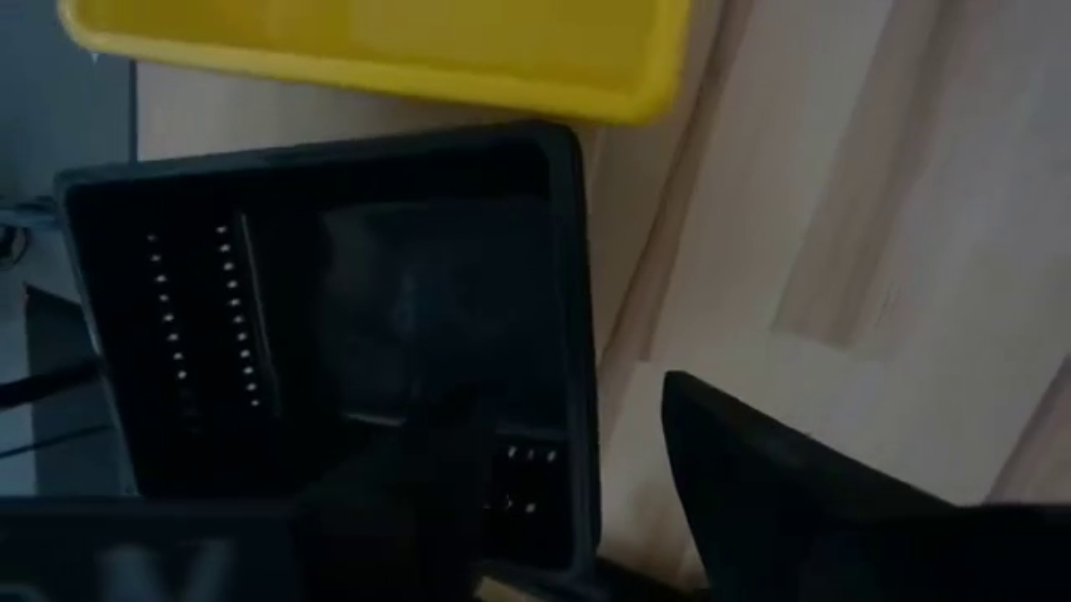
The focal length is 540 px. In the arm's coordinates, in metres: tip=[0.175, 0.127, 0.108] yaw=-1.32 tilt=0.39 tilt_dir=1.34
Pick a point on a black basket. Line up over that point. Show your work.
Black basket: at (335, 318)
Where the gripper would land: (667, 304)
Offset right in the picture ≈ -0.145 m
Offset up in the picture ≈ -0.010 m
Picture right, in the arm's axes = (cos(yaw), sin(yaw)) = (cos(-1.32), sin(-1.32)) = (0.248, -0.969)
Picture up, in the arm's axes = (-sin(yaw), cos(yaw)) = (0.969, 0.248)
Move = offset right · picture right + offset up · picture up = -0.145 · (0.248, -0.969) + (-0.010) · (0.969, 0.248) = (-0.046, 0.138) m
Target = tip + move = (0.175, 0.127) + (-0.046, 0.138) = (0.129, 0.265) m
Length of the move = √((-0.046)² + 0.138²) = 0.145 m
Lined up to begin with (within 0.02 m)? 0.145 ≥ 0.02, so no
